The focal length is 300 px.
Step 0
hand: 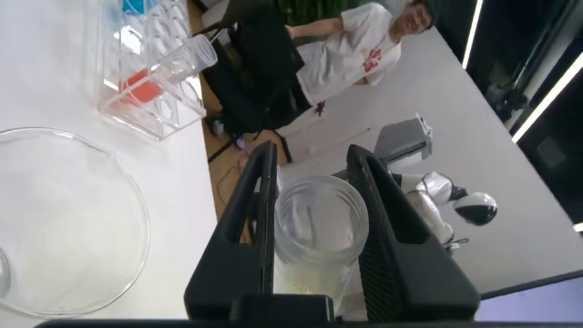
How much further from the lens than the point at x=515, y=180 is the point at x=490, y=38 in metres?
2.03
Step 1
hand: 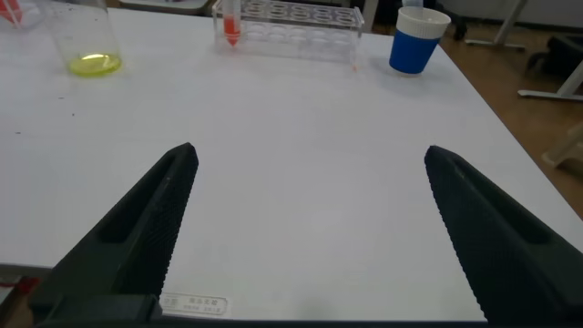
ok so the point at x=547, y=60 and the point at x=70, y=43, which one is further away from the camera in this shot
point at x=547, y=60
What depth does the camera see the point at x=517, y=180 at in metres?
0.34
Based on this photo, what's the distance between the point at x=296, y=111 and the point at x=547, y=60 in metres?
2.90
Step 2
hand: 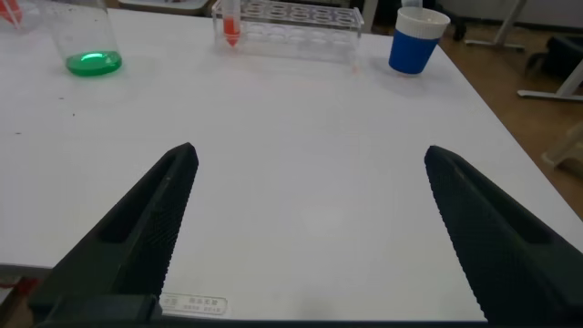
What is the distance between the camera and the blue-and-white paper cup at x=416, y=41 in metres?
0.45
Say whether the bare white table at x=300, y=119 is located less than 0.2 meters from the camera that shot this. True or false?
false
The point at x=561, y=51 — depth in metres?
2.18
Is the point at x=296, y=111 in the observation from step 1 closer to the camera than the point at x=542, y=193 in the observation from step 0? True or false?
true
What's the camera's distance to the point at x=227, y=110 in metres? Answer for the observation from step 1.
0.39
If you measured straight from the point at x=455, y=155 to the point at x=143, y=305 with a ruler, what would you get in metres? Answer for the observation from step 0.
3.18
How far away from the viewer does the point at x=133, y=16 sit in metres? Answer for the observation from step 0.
0.40
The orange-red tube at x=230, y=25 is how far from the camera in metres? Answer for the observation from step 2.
0.49
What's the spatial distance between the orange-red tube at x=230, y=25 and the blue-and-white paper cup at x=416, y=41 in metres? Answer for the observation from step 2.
0.30
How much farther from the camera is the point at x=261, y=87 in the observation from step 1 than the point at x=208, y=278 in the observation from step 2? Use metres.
0.21
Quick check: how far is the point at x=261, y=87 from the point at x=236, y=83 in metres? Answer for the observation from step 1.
0.04
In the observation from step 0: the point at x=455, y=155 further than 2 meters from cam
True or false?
true
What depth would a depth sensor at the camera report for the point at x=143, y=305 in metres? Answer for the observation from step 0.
0.26
